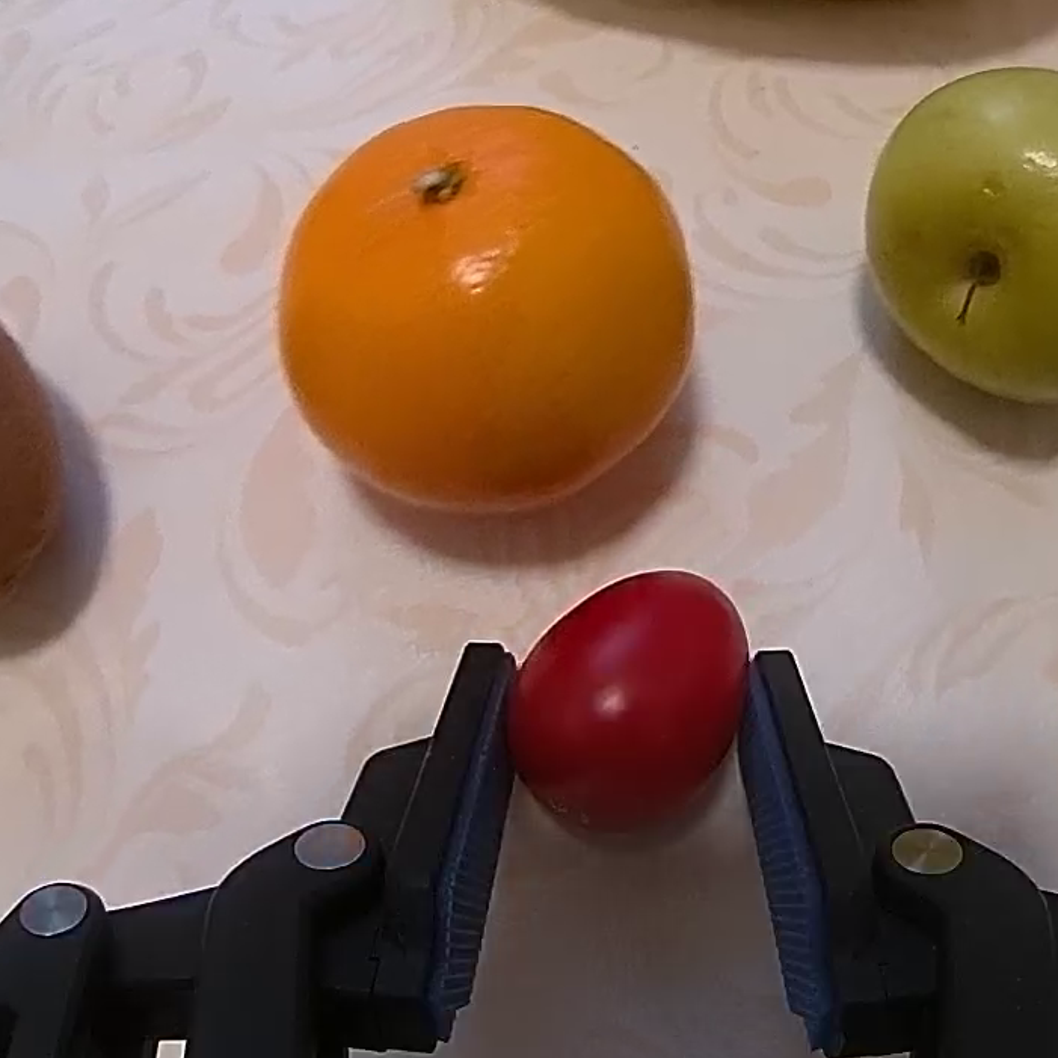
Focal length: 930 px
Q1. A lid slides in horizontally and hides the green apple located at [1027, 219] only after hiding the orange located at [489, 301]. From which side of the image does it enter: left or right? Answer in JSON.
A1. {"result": "left"}

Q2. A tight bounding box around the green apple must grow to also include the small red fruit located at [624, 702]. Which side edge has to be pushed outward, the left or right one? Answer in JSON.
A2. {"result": "left"}

